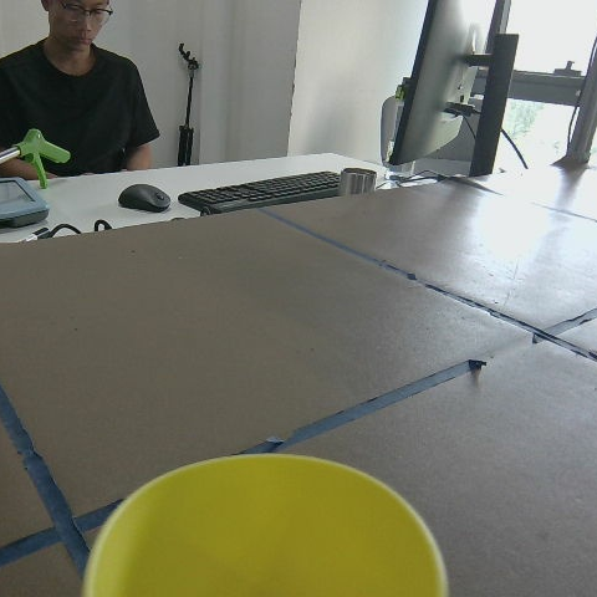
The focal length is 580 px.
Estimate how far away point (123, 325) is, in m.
0.457
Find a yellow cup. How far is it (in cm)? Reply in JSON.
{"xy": [279, 525], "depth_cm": 15.2}
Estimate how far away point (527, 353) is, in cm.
43.9
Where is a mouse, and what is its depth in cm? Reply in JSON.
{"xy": [146, 198], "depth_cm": 109.3}
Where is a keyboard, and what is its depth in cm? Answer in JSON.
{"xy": [314, 185], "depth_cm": 126.6}
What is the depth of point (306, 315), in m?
0.486
